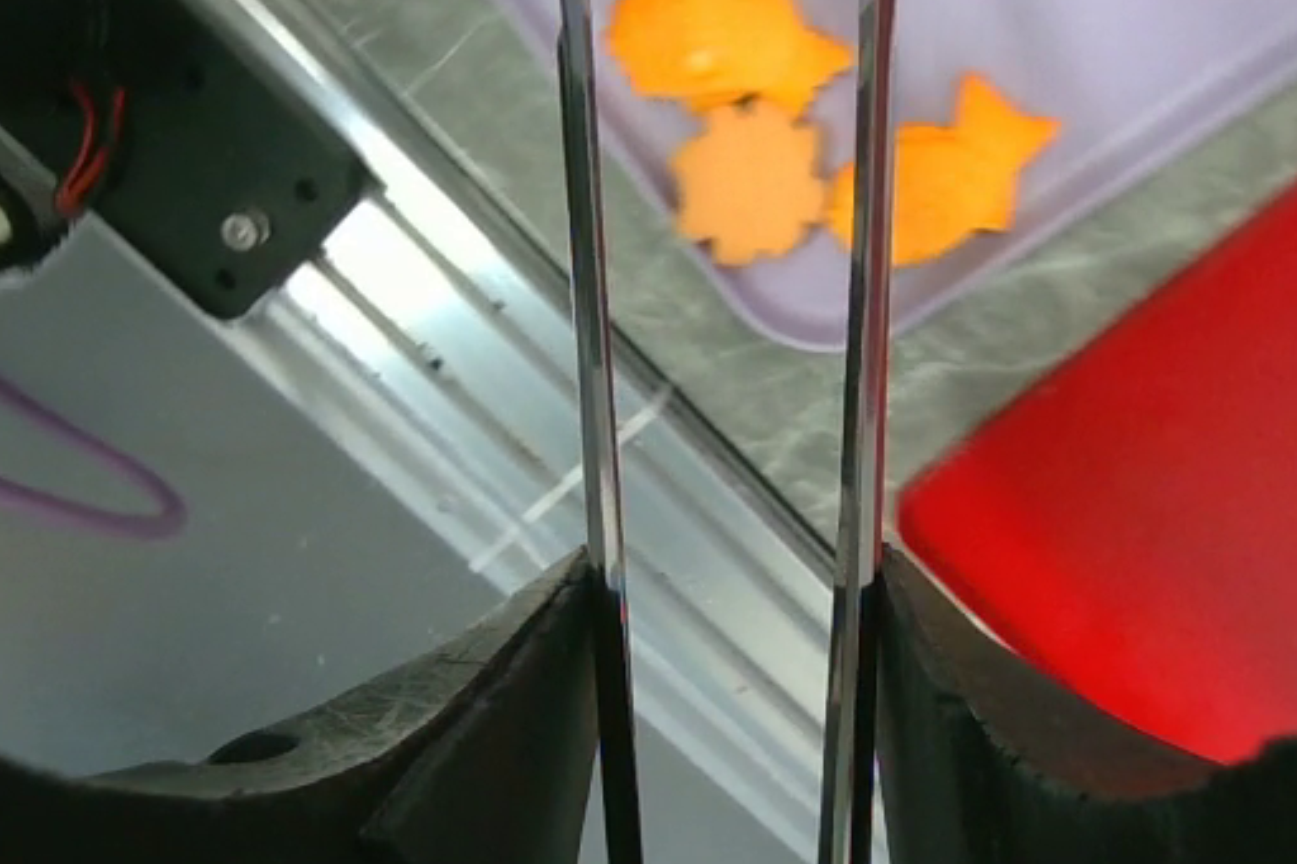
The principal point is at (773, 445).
Give the orange fish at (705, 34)'s coordinates in the camera frame, in centimetres, with axes x right, y up, z backward. -> -1.7, 10.3, -24.9
From the gripper camera's point of view, where exactly is the orange flower cookie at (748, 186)? Please answer with x, y, z in centimetres using the axes x right, y up, z backward. -> -0.6, 6.9, -26.5
